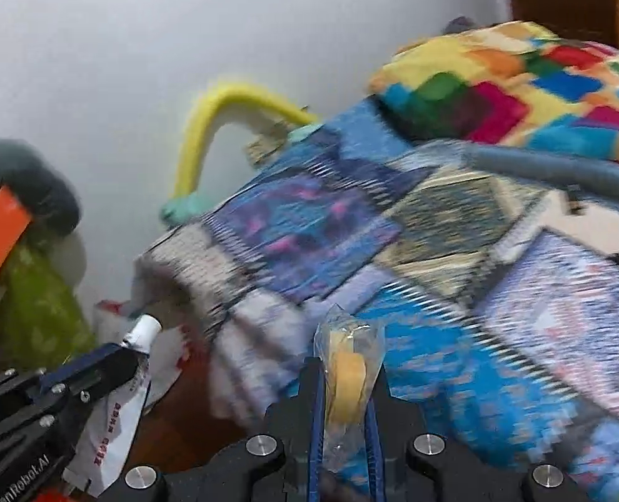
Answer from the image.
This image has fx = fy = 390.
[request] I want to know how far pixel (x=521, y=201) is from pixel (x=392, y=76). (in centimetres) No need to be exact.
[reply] 47 centimetres
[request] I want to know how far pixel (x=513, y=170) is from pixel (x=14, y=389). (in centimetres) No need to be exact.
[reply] 69 centimetres
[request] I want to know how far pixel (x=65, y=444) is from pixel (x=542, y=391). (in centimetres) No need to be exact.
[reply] 34 centimetres
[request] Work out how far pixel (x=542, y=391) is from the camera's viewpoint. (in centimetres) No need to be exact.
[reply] 27 centimetres
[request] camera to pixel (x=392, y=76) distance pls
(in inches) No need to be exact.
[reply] 31 inches
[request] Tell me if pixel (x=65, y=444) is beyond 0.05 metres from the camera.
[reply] yes
